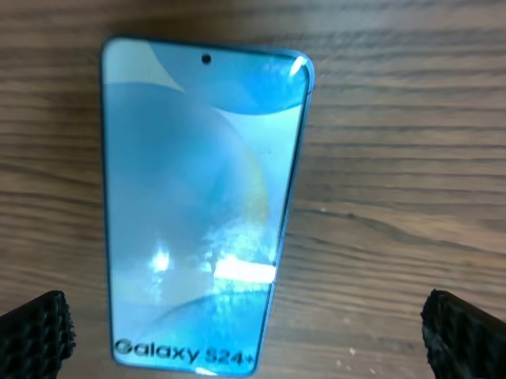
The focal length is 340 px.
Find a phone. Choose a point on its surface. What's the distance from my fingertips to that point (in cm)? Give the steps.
Where the fingertips would meet: at (232, 311), depth ≈ 9.5 cm
Phone: at (206, 103), depth ≈ 12.2 cm
Forward = object depth - fingertip depth = 12.2 - 9.5 = 2.7 cm
Right of the fingertips ≈ -1.0 cm
Down from the fingertips ≈ -6.5 cm
Straight-line distance = sqrt(forward^2 + right^2 + down^2) = sqrt(2.7^2 + (-1.0)^2 + (-6.5)^2) = 7.1 cm
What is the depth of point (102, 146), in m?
0.13
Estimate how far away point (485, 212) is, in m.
0.15
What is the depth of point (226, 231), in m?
0.14
